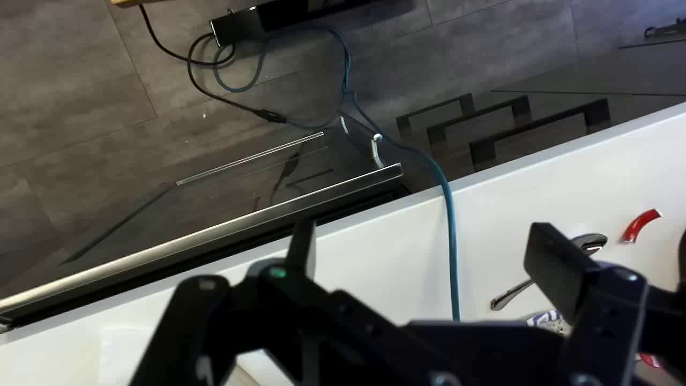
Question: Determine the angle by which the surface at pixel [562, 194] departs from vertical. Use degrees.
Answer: Approx. 90°

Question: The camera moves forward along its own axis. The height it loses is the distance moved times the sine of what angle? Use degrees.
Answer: Approx. 73°

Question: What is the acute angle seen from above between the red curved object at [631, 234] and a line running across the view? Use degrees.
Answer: Approx. 50°

